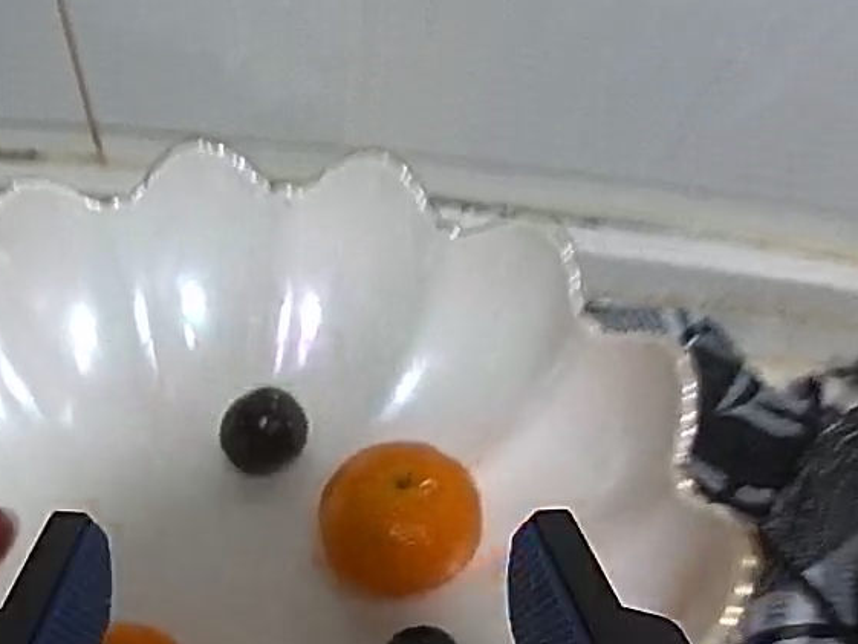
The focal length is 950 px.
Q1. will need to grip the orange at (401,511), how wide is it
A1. about 4.5 cm

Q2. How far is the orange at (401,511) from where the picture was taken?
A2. about 25.0 cm

